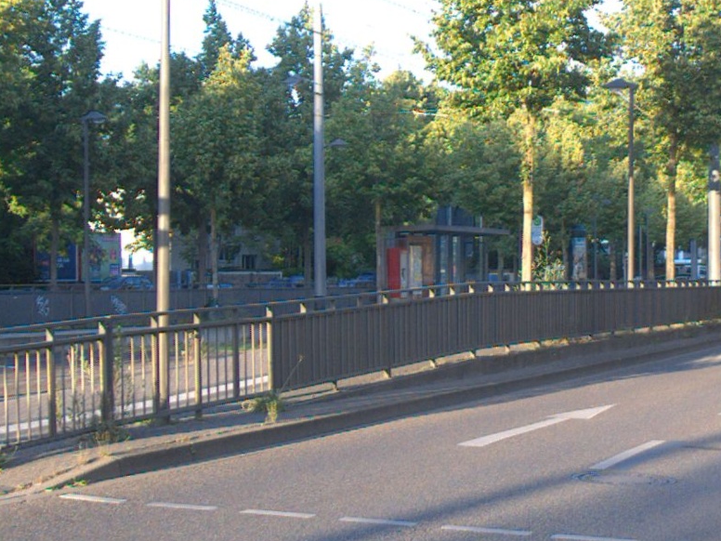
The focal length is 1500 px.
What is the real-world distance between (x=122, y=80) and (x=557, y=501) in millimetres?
42751

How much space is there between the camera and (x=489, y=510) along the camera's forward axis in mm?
9771

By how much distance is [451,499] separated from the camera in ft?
34.0

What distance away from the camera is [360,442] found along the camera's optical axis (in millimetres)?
13519

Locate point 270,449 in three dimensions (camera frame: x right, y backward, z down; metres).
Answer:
(-0.78, -13.06, 1.47)

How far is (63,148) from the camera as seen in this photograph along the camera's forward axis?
51348 mm

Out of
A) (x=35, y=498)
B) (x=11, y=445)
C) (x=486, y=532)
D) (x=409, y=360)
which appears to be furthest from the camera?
(x=409, y=360)

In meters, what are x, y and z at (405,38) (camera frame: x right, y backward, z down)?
(0.72, -23.97, -3.53)

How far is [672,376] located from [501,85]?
16.5ft

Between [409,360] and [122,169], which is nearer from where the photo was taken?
[409,360]

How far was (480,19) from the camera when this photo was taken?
77.9 ft

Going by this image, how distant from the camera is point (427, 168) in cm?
4597

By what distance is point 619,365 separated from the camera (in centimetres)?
2401

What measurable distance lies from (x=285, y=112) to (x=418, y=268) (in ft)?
42.7

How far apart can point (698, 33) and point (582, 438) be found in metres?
20.0

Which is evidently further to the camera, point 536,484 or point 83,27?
point 83,27

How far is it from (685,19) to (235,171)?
36.8 ft

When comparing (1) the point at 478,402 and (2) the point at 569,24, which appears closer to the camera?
(1) the point at 478,402

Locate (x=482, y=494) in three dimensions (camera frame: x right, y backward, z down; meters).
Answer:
(0.86, -10.55, 1.50)

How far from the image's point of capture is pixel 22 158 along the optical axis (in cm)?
5450

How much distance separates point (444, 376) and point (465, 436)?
4.48 metres

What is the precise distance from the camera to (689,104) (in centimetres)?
3217

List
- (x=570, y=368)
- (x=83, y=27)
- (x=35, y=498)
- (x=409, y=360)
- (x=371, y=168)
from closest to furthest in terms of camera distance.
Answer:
(x=35, y=498) → (x=409, y=360) → (x=570, y=368) → (x=371, y=168) → (x=83, y=27)
